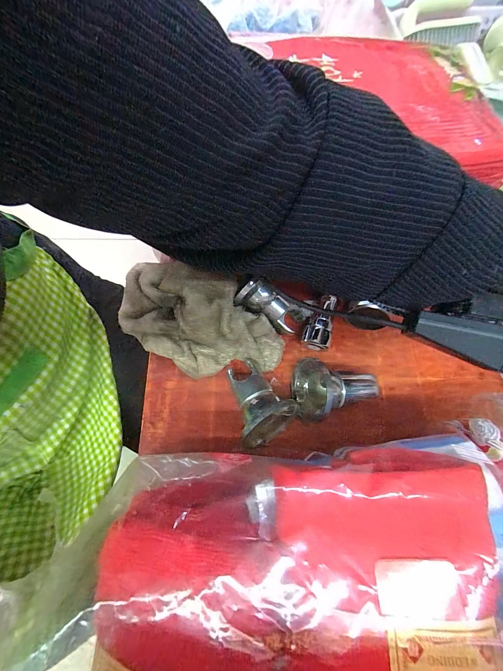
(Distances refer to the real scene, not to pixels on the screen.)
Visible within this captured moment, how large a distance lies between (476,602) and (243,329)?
234mm

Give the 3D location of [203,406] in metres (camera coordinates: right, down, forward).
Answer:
(-0.052, 0.077, 0.288)

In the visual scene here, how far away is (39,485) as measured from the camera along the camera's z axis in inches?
13.19

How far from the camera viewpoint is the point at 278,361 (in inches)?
11.43

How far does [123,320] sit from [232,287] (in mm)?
141

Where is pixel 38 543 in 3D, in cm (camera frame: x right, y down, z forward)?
(-22.9, 22.3, 28.7)

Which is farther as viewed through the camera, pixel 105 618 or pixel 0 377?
pixel 0 377

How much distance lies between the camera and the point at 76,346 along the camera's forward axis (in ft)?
1.10

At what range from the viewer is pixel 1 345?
0.24 meters

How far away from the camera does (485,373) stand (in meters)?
0.30

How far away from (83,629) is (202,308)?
227 millimetres

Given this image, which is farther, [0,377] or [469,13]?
[469,13]

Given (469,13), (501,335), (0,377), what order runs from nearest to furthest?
(501,335), (0,377), (469,13)

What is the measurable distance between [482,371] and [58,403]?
1.621ft

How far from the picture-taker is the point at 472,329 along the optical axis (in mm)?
172

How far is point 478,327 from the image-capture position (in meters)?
0.17

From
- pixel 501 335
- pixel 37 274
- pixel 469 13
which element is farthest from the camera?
pixel 469 13

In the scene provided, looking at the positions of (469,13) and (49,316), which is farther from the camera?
(469,13)

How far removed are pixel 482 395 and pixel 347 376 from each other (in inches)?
6.41

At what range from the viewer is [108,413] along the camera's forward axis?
359 mm

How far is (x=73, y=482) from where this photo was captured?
1.117ft

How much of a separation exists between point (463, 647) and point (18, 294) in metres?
0.39

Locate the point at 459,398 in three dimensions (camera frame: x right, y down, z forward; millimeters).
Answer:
(228, 69, 294)
